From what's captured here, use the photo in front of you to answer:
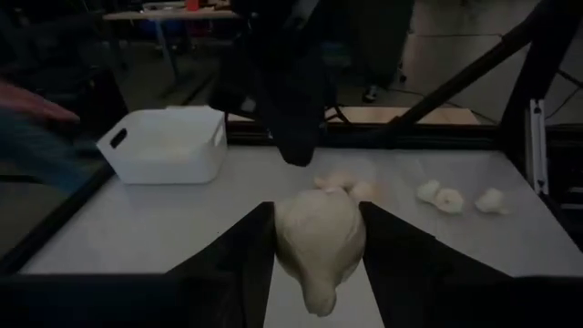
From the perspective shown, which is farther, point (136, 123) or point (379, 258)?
point (136, 123)

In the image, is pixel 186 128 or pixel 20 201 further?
pixel 20 201

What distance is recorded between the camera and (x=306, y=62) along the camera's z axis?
16.7 centimetres

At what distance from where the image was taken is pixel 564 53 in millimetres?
431

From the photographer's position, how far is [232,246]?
0.230 ft

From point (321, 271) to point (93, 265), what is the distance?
1.419ft

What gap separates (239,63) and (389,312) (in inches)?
5.80

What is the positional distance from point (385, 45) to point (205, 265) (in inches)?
3.86

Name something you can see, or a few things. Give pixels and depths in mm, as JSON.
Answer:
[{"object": "pale garlic bulb", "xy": [319, 239], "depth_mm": 97}]

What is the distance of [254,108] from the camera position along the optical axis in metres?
0.171

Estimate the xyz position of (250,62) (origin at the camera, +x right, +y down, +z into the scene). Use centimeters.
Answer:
(-2.5, -6.1, 17.1)

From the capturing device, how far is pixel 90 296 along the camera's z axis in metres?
0.035

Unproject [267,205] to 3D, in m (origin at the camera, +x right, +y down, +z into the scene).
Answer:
(-0.009, 0.013, 0.102)

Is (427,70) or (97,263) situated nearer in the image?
(97,263)

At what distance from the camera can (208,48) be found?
144.52 inches

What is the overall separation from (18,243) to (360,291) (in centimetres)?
48.6

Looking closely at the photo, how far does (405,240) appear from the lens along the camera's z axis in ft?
0.245

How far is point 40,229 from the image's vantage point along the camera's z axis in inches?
17.56
